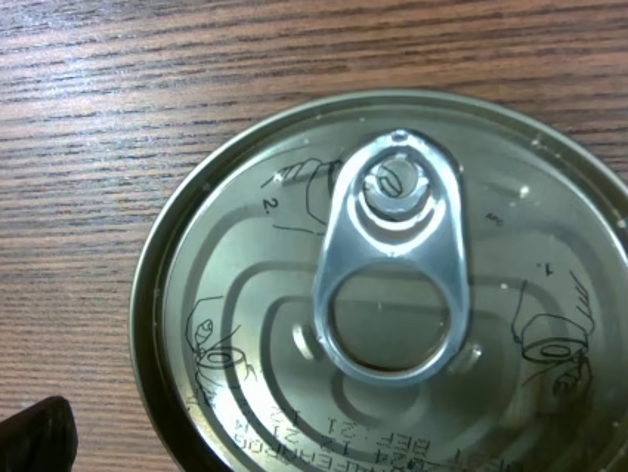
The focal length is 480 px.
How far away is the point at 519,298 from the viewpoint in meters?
0.069

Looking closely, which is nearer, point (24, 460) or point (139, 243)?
point (24, 460)

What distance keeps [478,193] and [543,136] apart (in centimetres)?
1.2

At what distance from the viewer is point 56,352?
11.6cm

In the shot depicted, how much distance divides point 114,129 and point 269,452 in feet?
0.228

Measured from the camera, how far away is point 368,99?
0.241ft

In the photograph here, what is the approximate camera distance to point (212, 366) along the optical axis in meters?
0.077

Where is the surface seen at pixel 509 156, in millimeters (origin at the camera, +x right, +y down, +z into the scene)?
(28, -11, 69)

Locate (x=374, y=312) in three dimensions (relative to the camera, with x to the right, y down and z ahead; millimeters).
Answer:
(9, 12, 73)

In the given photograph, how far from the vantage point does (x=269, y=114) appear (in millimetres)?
92

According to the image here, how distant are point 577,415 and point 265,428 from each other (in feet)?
0.151

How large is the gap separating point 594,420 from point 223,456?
0.182ft

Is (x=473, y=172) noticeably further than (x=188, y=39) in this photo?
No

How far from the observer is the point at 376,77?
8.7cm

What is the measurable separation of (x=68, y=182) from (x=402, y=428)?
3.31 inches

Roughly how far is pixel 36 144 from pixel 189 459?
0.073 meters

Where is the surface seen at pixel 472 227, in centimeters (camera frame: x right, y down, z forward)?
(2.3, -0.1, 7.0)

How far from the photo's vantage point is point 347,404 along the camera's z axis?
0.243 ft

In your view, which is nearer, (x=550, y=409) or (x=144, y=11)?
(x=550, y=409)

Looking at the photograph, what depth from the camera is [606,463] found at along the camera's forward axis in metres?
0.065

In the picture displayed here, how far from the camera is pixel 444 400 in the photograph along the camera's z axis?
0.071m
